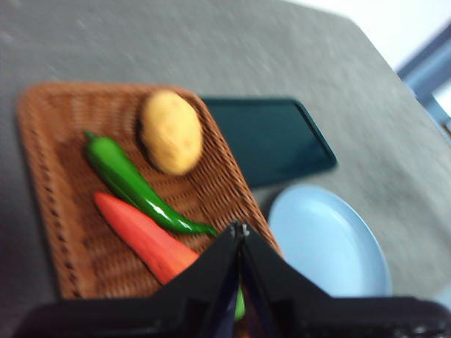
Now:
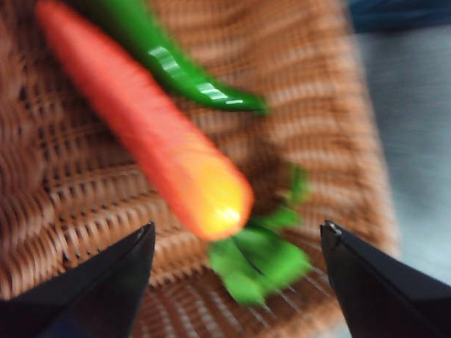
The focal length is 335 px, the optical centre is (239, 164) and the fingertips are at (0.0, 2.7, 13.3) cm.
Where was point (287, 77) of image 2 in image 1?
[224, 212]
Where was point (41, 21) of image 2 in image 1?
[96, 202]
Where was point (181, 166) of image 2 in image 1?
[178, 261]
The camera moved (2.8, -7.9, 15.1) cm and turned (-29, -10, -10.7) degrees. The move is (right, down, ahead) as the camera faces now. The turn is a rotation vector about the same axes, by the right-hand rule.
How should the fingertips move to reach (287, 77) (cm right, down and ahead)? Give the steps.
In image 1: (224, 212)
Lens distortion: small
Without the rotation = (224, 212) rotated by (29, 10, 10.7) degrees = (292, 39)
Disparity in y = 39 - 77 = -38 px
Pixels from centre = 39 - 164 = -125 px
Depth = (focal length * move down - pixels from centre * move ahead) / disparity = (335 * (-7.9) - (-125) * 15.1) / (-38) = (-2646.5 - (-1887.5)) / (-38) = -759 / (-38) = 20.0 cm
Right of the camera = (x - centre x) * depth / focal length = (287 - 239) * 20.0 / 335 = 2.9 cm
Down from the camera = (y - centre y) * depth / focal length = (77 - 164) * 20.0 / 335 = -5.2 cm
Offset = (right, down, depth) - fingertips = (2.9, -5.2, 20.0) - (0.0, 2.7, 13.3) = (2.9, -7.9, 6.7) cm
Would closing now pinch that exact spot? no
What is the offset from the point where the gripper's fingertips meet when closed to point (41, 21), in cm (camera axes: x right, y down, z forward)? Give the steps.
In image 1: (96, 202)
Lens distortion: small
Without the rotation = (96, 202) rotated by (29, 10, 10.7) degrees = (164, 5)
Disparity in x = 164 - 41 = 123 px
Pixels from centre = 164 - 239 = -75 px
Depth = (focal length * move right - pixels from centre * move ahead) / disparity = (335 * 2.8 - (-75) * 15.1) / 123 = (938 - (-1132.5)) / 123 = 2070.5 / 123 = 16.8 cm
Right of the camera = (x - centre x) * depth / focal length = (41 - 239) * 16.8 / 335 = -9.9 cm
Down from the camera = (y - centre y) * depth / focal length = (21 - 164) * 16.8 / 335 = -7.2 cm
Offset = (right, down, depth) - fingertips = (-9.9, -7.2, 16.8) - (0.0, 2.7, 13.3) = (-9.9, -9.9, 3.5) cm
Would closing now pinch that exact spot? no
